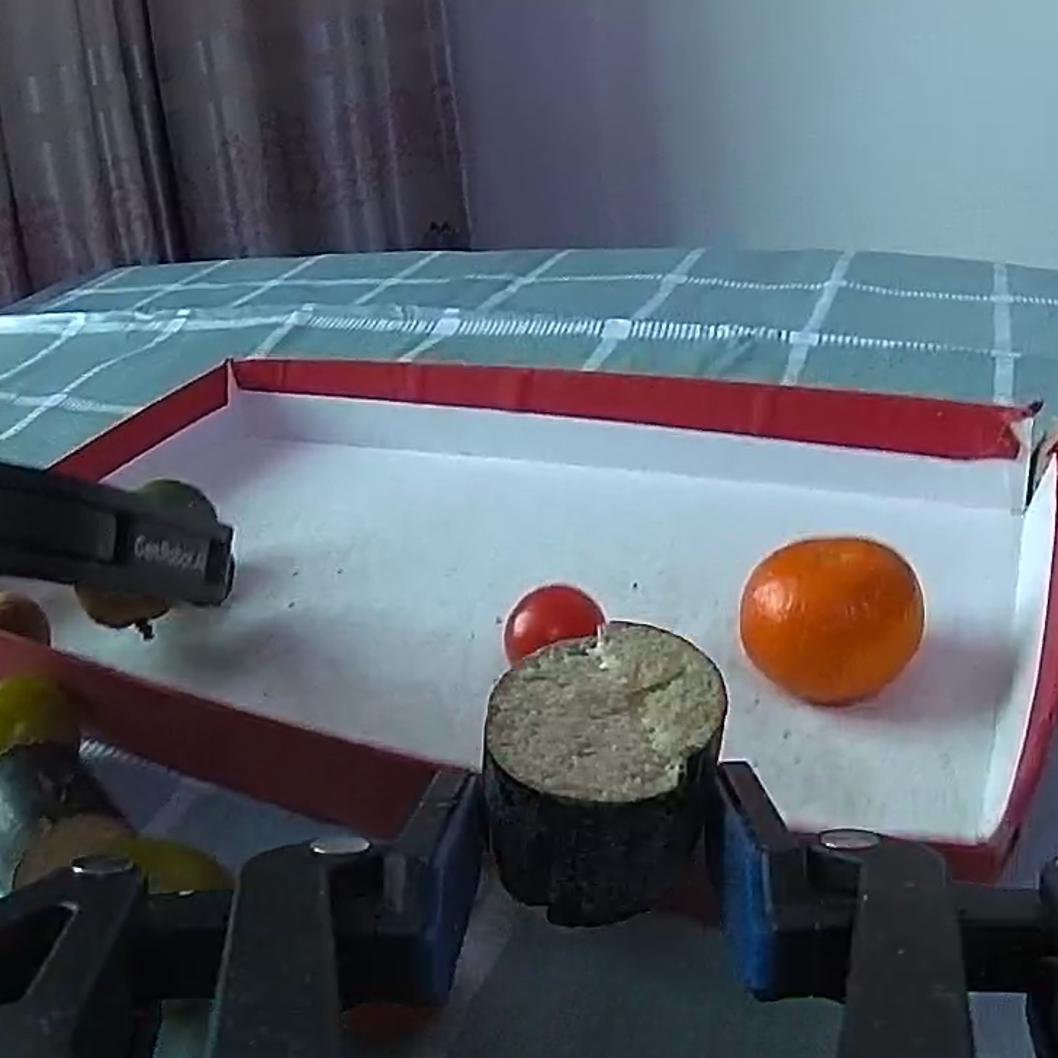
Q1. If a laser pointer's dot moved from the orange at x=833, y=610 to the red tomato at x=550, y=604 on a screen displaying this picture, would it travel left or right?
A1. left

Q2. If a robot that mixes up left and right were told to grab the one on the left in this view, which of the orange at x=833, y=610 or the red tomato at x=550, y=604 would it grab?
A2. the orange

